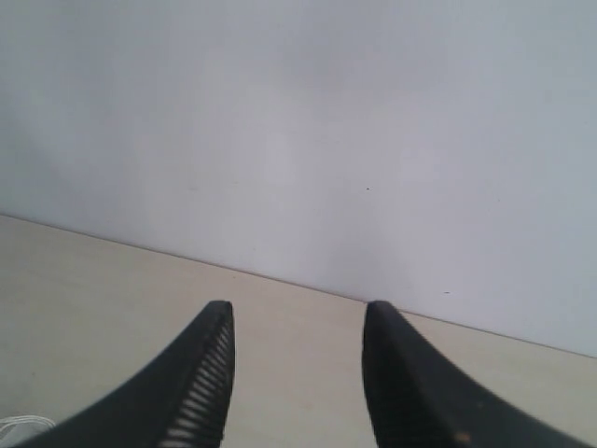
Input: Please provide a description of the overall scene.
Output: Two dark gripper fingers extend from the bottom edge over a plain, light brown surface. A pale, greyish wall or panel fills the upper part of the view. A thin, pale, curved object is partly visible in the lower left corner, and the rest of the surface appears largely empty.
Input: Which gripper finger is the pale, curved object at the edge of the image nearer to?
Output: The pale, curved object is nearer to the left gripper finger.
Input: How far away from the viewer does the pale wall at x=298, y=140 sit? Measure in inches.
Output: 20.1 inches
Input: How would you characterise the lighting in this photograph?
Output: Dim and fairly even
